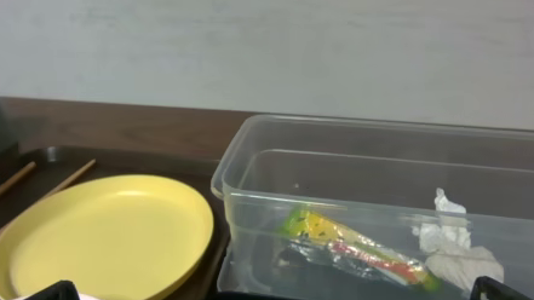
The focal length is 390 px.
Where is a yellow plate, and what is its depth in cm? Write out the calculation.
Position in the image: (115, 237)
Edge pixels: (6, 229), (202, 253)
Span in pixels = sqrt((202 - 6)^2 + (253 - 229)^2) = 197 px
Physical span: about 17.7 cm
Distance from the camera = focal length * physical span / span in pixels = 390 * 17.7 / 197 = 35.0 cm
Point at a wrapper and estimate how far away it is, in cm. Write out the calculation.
Position in the image: (331, 244)
Edge pixels: (283, 222), (423, 288)
Span in pixels = sqrt((423 - 283)^2 + (288 - 222)^2) = 155 px
Physical span: about 11.1 cm
Distance from the camera = focal length * physical span / span in pixels = 390 * 11.1 / 155 = 27.9 cm
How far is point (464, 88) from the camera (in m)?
0.551
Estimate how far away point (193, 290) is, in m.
0.308
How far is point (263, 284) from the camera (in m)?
0.306
